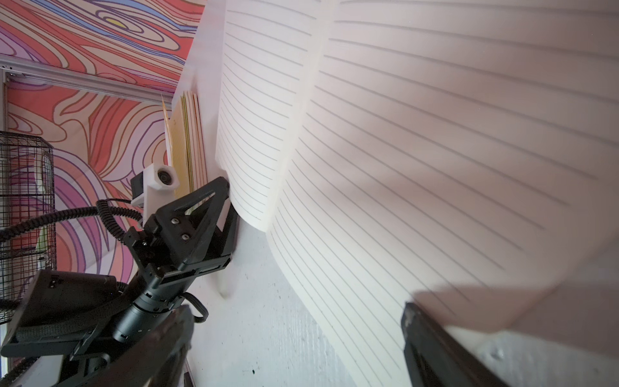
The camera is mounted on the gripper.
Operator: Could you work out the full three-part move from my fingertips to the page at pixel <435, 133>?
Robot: Right: 5.4cm / up: 6.9cm / forward: 2.6cm.
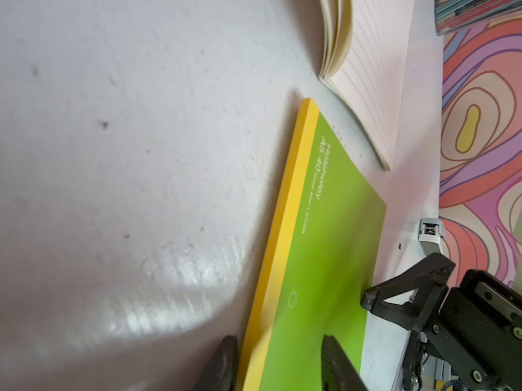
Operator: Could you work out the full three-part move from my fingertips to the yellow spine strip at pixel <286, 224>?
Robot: Right: 0.4cm / up: 3.2cm / forward: 3.2cm.
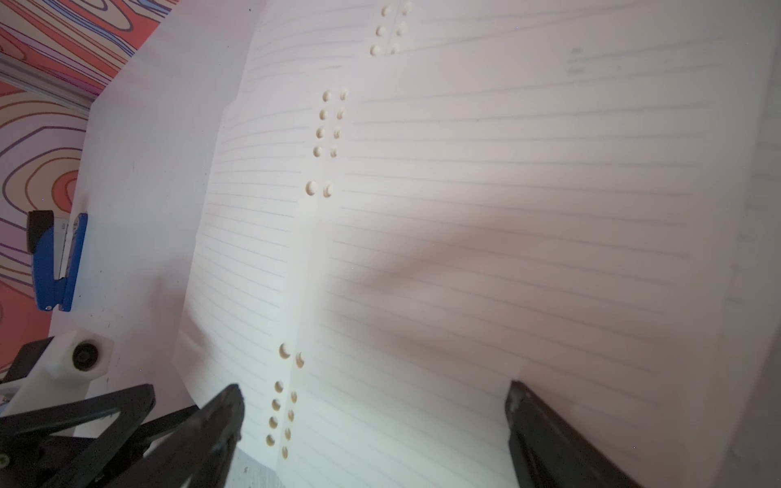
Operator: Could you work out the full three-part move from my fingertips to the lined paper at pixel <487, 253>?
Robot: Right: 4.2cm / up: 3.6cm / forward: 3.4cm.
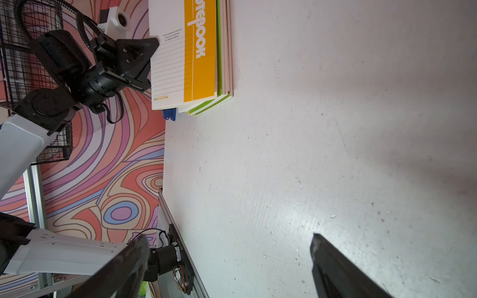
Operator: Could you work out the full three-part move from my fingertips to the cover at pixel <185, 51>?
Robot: Left: 8.3cm / up: 10.0cm / forward: 27.4cm.
